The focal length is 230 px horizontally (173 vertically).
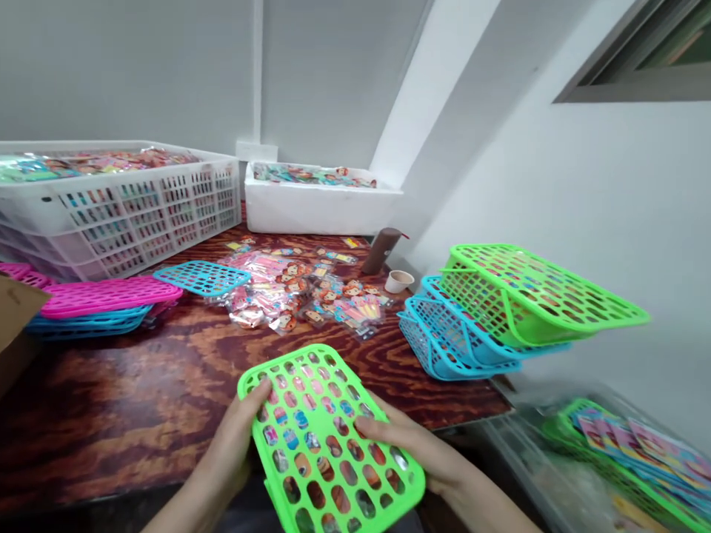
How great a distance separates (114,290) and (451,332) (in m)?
0.660

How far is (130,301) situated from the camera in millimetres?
365

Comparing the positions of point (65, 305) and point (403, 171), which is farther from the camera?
point (403, 171)

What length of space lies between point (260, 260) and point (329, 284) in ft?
0.687

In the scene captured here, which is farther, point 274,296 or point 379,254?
point 379,254

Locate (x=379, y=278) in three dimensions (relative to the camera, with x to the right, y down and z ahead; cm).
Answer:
(7.1, 5.0, 76.0)

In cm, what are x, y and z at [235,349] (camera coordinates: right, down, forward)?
(-23.4, 21.7, 41.7)

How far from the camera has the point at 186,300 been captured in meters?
0.469

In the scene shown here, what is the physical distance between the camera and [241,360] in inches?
15.72

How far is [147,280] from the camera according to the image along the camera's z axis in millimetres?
450

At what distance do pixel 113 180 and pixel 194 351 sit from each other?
1.530 ft

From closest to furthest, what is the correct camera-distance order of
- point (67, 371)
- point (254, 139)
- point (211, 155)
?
1. point (67, 371)
2. point (211, 155)
3. point (254, 139)

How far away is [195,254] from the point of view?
2.075ft

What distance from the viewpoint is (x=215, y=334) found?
1.411 feet

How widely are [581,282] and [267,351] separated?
0.515 metres

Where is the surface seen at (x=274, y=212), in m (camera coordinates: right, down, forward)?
(-0.280, -0.248, 0.759)

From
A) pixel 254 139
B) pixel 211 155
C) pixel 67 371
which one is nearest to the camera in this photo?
pixel 67 371

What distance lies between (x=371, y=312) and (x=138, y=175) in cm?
66.7

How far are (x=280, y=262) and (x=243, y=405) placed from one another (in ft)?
1.408

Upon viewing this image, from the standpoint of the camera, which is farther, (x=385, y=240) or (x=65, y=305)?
(x=385, y=240)

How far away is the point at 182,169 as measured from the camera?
499mm

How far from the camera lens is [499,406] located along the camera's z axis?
49.7 centimetres

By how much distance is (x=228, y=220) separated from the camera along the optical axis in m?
0.789
